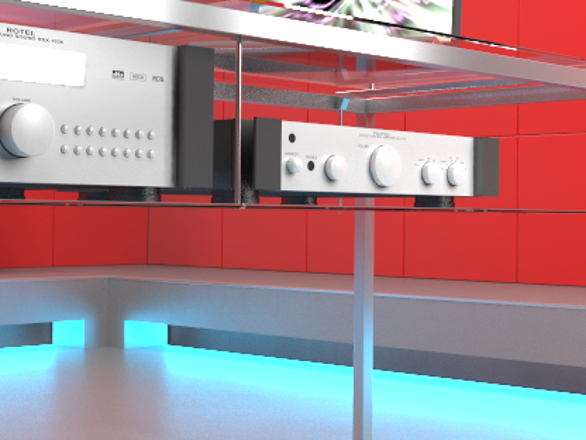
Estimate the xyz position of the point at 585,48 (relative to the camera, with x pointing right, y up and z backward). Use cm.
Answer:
(95, 56, -402)

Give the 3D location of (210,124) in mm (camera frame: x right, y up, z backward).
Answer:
(-83, 97, -1272)

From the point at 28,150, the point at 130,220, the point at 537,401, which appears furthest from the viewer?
the point at 130,220

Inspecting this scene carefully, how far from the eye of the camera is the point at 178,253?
5.47 m

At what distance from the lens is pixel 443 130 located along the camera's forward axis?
14.5ft

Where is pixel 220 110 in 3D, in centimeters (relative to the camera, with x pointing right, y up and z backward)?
(-31, 46, -528)

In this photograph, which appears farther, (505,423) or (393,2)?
(505,423)

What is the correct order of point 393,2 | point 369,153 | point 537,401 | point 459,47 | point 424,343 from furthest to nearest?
1. point 424,343
2. point 537,401
3. point 393,2
4. point 459,47
5. point 369,153

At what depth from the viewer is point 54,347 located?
4.45 m

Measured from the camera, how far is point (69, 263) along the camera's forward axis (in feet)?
17.5

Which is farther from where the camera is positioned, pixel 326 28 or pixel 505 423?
pixel 505 423

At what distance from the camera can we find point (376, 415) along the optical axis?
2.97 m

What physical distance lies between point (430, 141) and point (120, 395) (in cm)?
192

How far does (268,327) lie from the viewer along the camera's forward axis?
391 centimetres

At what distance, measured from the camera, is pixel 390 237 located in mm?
4606

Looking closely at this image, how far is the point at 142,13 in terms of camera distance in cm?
117

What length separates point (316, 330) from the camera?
3.76 meters

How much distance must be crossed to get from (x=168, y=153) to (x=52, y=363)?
2.85 meters

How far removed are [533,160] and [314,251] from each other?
107 centimetres

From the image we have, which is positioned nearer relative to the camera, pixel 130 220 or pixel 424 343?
pixel 424 343

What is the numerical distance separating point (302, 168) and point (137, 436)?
1.44 m

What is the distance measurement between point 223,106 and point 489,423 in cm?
270

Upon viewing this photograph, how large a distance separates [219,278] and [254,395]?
1156 millimetres
